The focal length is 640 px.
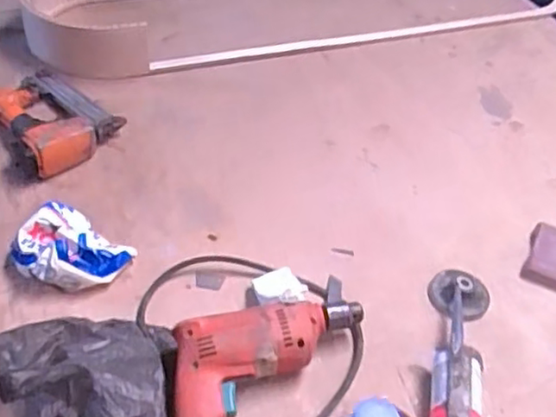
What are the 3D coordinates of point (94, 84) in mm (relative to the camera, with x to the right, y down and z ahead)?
(-305, -206, 1038)

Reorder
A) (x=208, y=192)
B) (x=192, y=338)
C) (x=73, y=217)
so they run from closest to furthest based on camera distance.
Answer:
(x=192, y=338) < (x=73, y=217) < (x=208, y=192)

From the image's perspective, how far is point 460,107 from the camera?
110.5 cm

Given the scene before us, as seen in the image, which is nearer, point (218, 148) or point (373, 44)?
point (218, 148)

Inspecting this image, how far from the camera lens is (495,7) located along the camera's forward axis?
1.389 meters

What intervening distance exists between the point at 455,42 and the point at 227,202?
0.625 meters

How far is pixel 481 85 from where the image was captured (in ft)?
3.774

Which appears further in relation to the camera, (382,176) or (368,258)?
(382,176)

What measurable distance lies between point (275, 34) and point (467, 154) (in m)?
0.548

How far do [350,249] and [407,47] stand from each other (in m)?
0.531

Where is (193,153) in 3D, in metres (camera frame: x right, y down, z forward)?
(-0.128, -0.084, 0.961)

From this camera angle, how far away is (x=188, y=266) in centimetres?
79.0

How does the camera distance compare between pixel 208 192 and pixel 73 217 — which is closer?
pixel 73 217

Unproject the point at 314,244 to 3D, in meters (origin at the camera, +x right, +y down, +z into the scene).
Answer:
(0.048, 0.048, 0.853)

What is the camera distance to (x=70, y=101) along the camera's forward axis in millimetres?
974

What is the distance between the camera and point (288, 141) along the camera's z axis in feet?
3.332

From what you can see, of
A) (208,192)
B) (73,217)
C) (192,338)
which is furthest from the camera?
(208,192)

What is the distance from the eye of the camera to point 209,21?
131.1cm

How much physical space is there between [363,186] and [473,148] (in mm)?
211

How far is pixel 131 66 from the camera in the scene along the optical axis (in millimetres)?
1081

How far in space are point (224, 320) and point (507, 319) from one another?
0.354m

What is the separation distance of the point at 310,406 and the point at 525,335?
0.282 meters

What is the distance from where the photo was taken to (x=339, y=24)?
138.7 cm
